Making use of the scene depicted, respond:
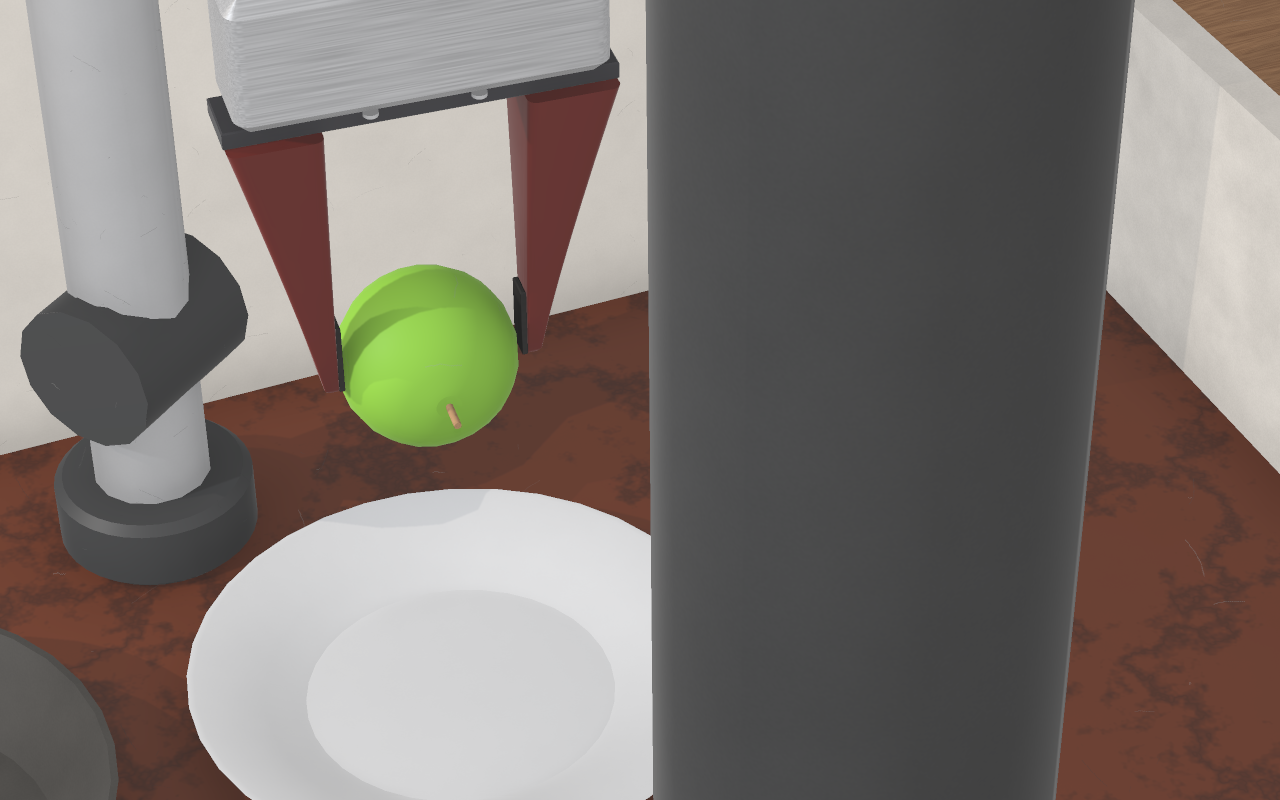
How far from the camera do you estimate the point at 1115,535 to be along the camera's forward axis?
1407 millimetres

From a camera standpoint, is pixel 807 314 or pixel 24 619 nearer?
pixel 807 314

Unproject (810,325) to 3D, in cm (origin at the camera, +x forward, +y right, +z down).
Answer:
(48.8, 2.7, -1.2)

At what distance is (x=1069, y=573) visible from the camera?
542mm

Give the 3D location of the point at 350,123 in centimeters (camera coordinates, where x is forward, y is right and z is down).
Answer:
(92.8, -8.7, -8.3)

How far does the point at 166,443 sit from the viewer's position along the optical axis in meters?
1.357

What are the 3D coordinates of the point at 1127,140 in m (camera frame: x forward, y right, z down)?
(1.500, 0.237, -0.126)

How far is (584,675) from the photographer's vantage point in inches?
52.32

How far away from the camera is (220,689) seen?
4.276 ft

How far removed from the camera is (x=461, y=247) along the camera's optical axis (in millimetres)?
1498

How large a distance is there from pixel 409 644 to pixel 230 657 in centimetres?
7.9

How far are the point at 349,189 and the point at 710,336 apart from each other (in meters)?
0.965

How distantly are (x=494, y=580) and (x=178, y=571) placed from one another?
0.141m

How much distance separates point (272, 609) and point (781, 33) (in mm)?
920

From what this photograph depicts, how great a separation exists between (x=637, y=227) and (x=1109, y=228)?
1033 mm

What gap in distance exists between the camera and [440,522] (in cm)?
139.1

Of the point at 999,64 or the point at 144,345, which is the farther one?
the point at 144,345

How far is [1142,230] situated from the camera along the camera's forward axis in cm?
150.8

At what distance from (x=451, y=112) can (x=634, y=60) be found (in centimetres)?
9.4

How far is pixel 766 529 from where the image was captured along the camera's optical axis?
0.516 metres

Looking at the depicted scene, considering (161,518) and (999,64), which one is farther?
(161,518)
